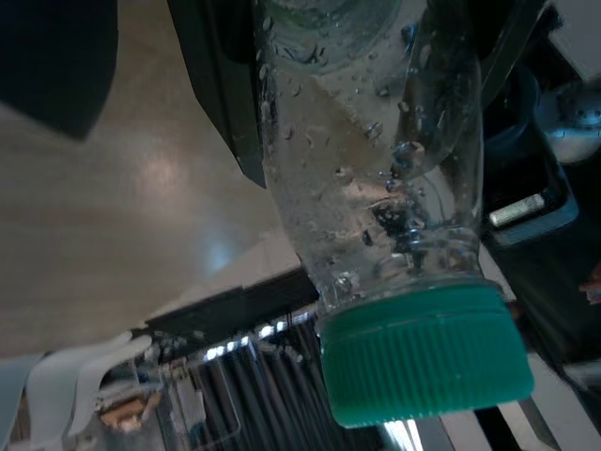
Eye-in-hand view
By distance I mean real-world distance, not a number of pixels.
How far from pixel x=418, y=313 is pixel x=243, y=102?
I get 5.0 cm.
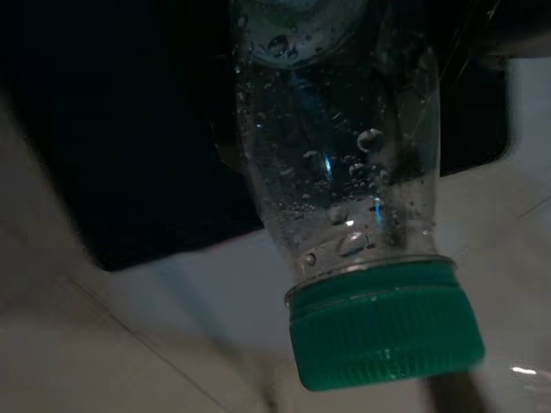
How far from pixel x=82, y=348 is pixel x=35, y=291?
I get 18.1 cm.
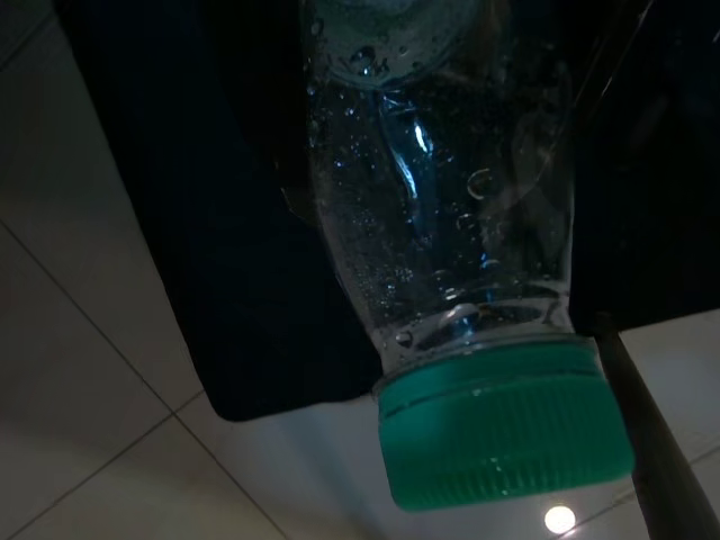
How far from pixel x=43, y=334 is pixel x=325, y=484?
I get 59.6 cm.
